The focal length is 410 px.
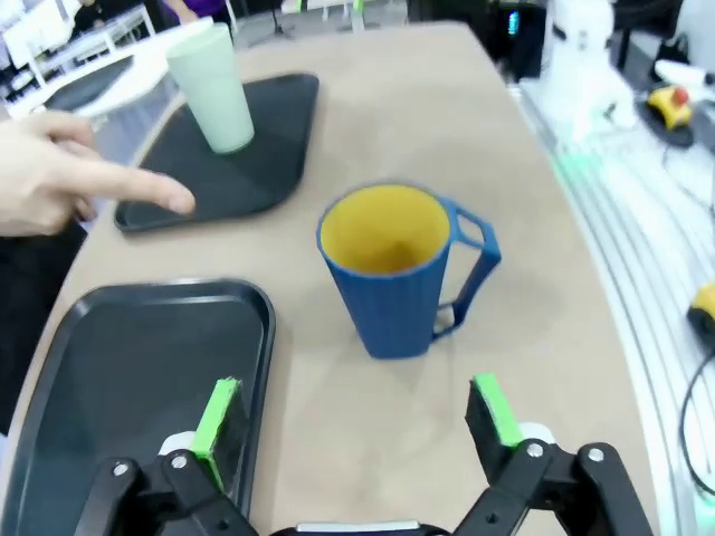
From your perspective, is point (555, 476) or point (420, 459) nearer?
point (555, 476)

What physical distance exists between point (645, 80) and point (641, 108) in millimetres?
2193

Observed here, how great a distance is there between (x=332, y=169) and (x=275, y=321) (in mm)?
214

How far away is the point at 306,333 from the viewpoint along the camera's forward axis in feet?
1.080

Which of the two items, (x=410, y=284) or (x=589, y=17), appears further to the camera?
(x=589, y=17)

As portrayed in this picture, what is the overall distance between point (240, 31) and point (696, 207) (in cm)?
431.5

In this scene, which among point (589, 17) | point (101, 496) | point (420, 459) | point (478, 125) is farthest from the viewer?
point (589, 17)

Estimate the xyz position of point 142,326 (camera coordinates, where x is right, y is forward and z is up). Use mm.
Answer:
(-208, 353, -51)

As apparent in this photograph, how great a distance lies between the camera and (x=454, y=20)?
148.7cm

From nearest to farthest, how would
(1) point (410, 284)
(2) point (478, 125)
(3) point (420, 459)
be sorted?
(1) point (410, 284)
(3) point (420, 459)
(2) point (478, 125)

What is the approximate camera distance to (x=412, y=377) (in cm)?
29.2

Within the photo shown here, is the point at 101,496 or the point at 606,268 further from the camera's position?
the point at 606,268

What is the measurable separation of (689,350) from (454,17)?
162.6cm

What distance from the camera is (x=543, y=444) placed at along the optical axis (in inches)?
3.61

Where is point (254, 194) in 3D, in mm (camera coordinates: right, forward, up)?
(-118, 447, 91)

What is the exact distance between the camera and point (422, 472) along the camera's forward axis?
24.7 cm

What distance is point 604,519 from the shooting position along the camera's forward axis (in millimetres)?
66

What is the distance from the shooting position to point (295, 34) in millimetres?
3259

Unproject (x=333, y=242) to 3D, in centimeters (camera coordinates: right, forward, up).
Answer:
(-1.4, 24.7, 1.9)

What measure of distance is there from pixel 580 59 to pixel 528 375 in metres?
0.612

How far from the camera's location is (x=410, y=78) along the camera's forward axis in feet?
1.911

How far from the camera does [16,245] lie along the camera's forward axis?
416 millimetres

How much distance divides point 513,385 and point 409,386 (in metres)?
0.078
